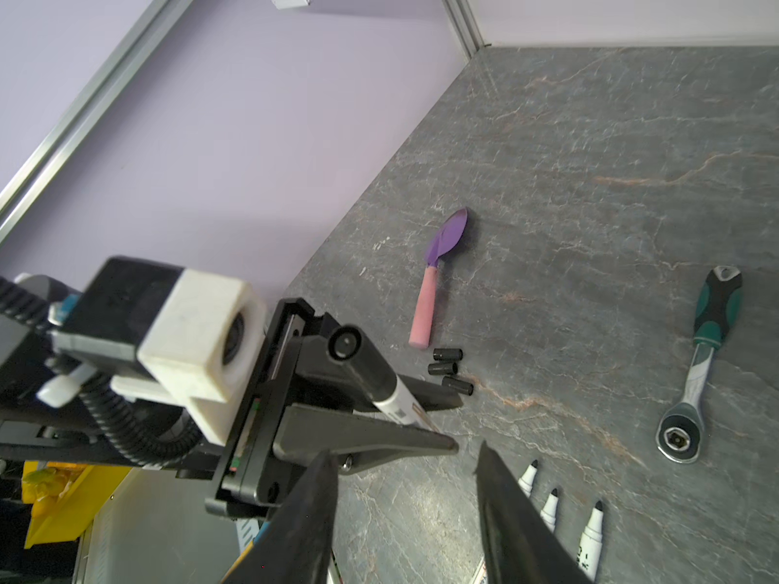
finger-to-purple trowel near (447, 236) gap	38.4 centimetres
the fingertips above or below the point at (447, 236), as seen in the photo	below
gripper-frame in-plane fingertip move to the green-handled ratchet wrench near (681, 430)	right 18.9 centimetres, down 9.6 centimetres
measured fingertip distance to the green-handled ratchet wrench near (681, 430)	23.3 centimetres
